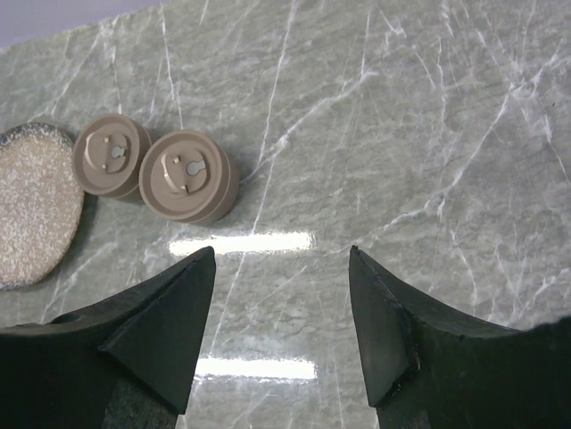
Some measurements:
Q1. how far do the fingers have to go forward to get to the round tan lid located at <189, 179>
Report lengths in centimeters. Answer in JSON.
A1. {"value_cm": 22.5}

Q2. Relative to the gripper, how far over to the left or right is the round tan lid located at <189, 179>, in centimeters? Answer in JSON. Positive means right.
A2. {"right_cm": -12.3}

